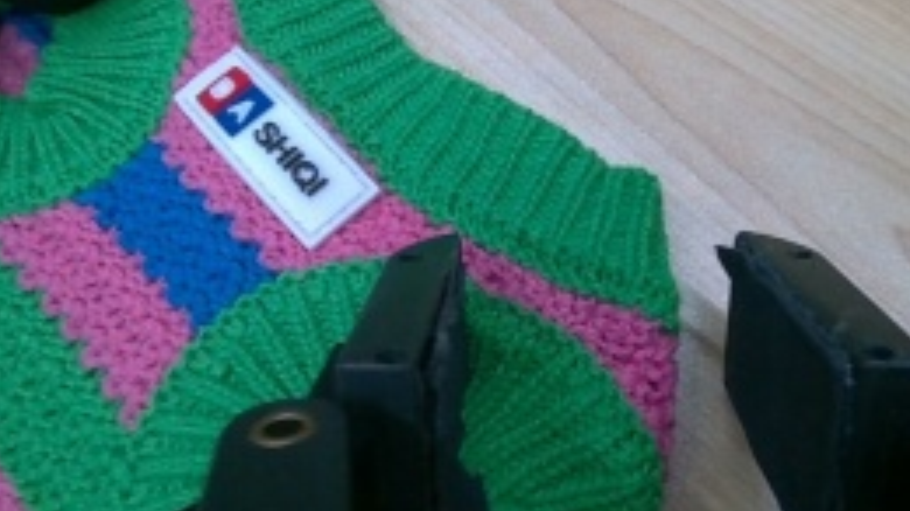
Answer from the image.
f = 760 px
From the white label at (281, 148) to the green ribbing at (470, 155) it is 3.1 cm.
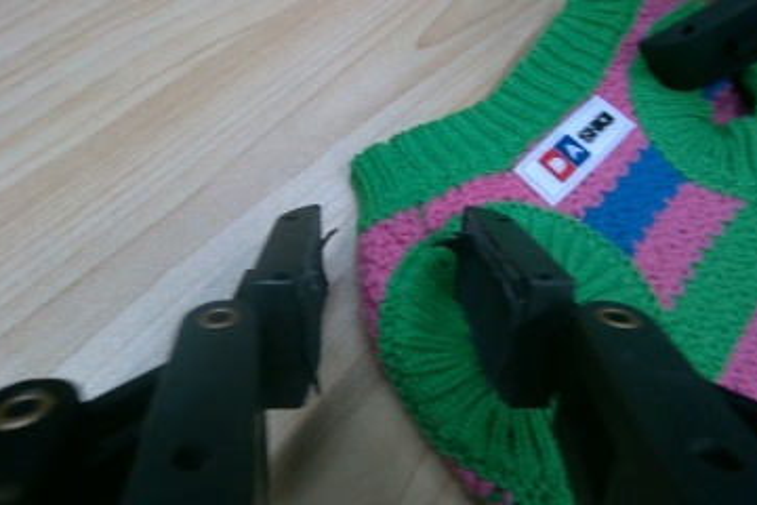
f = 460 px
From the white label at (568, 154) to the green ribbing at (432, 156) it is 3.7 cm.
